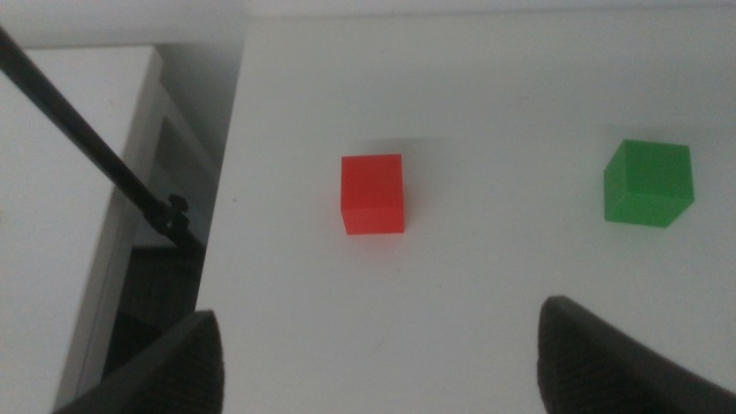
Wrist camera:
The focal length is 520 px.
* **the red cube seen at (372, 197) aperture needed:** 0.05 metres
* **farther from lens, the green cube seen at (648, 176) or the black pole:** the black pole
